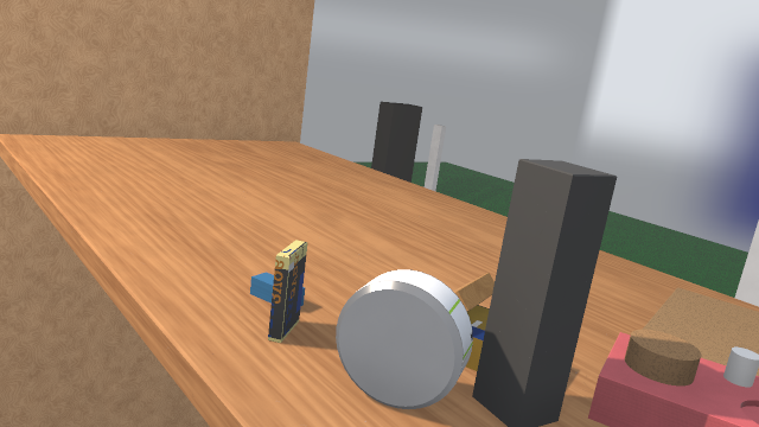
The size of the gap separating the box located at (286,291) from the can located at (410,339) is 5.6 centimetres.
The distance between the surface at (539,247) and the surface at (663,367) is 13.0 centimetres.
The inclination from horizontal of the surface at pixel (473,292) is 47°.
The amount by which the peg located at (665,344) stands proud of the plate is 1.9 centimetres.
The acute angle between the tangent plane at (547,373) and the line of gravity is 0°.
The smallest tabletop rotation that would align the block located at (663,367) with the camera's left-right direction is 31°.
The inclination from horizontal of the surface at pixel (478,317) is 0°.
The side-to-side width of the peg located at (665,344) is 4.5 centimetres.
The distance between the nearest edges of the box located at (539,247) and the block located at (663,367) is 2.5 centimetres.
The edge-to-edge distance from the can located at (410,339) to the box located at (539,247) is 1.5 centimetres.
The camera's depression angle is 14°.
